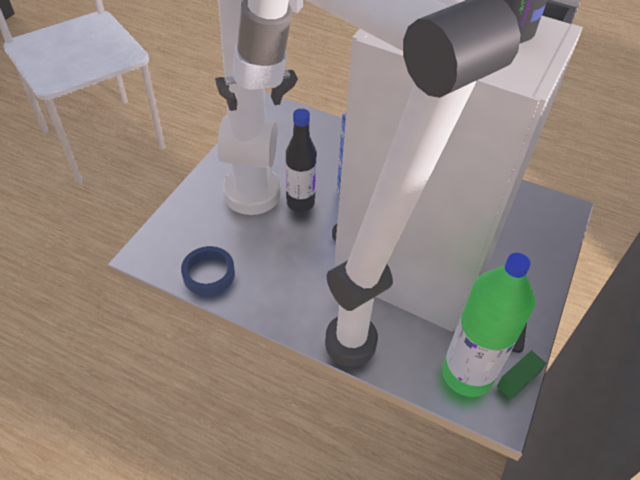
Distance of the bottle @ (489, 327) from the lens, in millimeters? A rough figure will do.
870 mm
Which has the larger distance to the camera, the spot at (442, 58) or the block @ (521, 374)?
The block @ (521, 374)
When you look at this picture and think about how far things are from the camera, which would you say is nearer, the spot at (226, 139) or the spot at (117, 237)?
The spot at (226, 139)
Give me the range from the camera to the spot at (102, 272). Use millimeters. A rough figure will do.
2306 mm
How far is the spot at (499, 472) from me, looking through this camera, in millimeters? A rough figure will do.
1882 mm
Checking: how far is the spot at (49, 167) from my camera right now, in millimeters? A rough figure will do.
2642 mm
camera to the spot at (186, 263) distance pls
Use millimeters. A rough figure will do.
1154 mm
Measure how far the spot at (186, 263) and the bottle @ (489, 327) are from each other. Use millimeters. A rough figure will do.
567 mm
